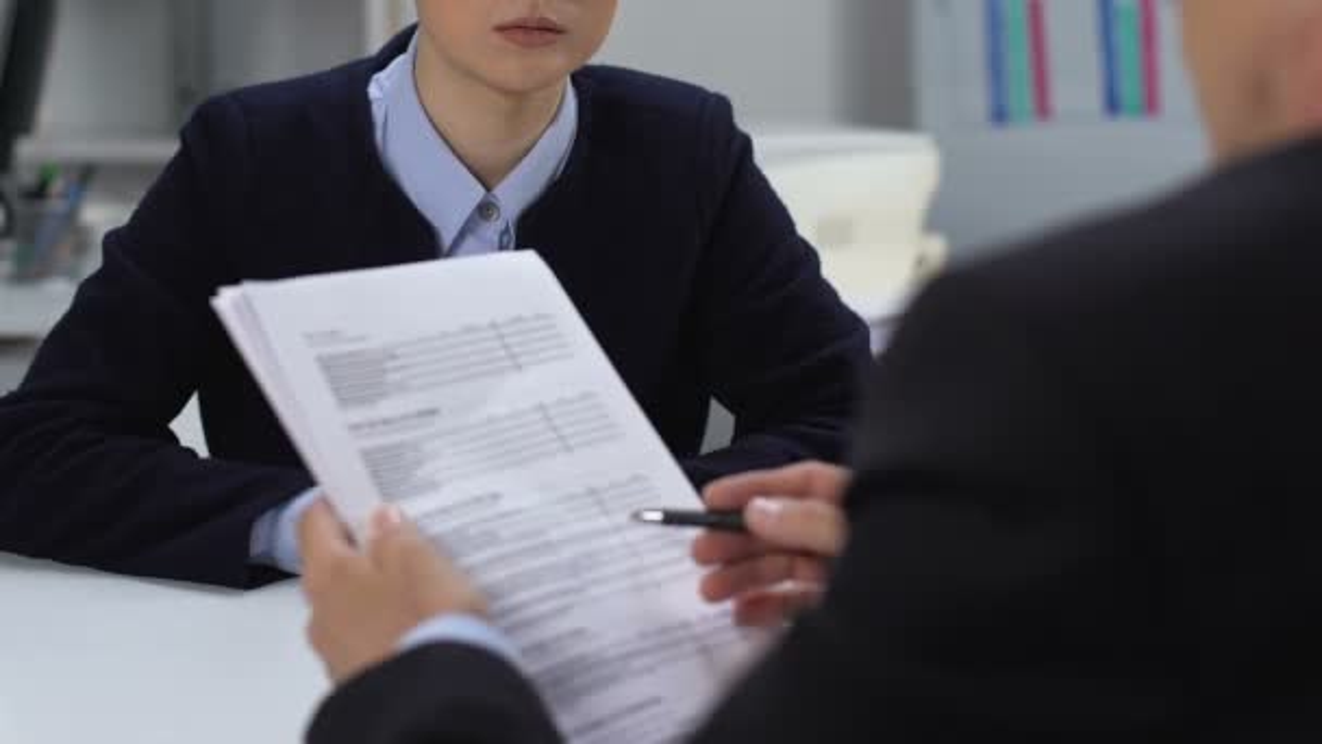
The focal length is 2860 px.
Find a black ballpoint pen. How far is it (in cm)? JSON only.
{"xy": [694, 518], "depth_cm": 160.7}
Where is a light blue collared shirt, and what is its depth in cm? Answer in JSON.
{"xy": [442, 209], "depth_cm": 214.6}
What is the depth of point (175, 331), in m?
2.111
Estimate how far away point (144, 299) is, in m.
2.098
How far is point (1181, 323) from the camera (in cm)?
119.1
